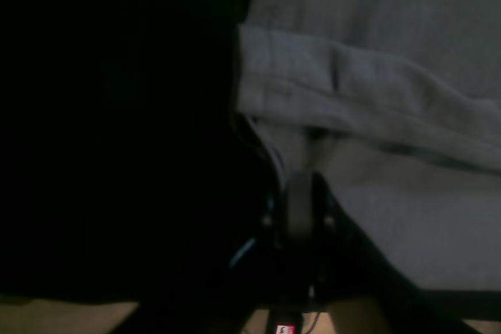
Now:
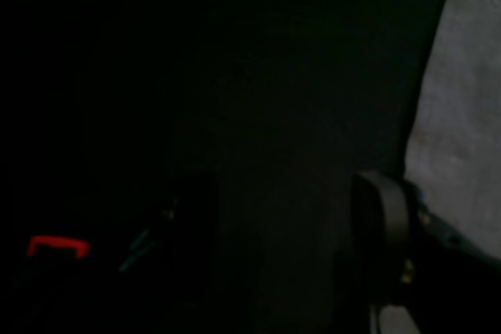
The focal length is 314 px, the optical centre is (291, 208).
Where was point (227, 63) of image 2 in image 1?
out of view
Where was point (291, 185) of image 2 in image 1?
out of view
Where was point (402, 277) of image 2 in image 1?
on the gripper
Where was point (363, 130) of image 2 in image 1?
out of view
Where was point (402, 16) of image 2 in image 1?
out of view
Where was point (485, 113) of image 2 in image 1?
out of view
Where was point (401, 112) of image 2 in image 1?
out of view
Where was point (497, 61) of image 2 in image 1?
out of view
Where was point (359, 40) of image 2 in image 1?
out of view
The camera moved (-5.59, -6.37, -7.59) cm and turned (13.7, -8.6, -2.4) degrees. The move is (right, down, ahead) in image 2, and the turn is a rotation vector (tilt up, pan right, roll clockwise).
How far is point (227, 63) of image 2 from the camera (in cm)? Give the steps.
Match in image 1: out of view, so can't triangulate
Depth ≈ 19.4 cm
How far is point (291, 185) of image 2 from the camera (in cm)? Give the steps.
Match in image 1: out of view, so can't triangulate
Depth ≈ 19.1 cm
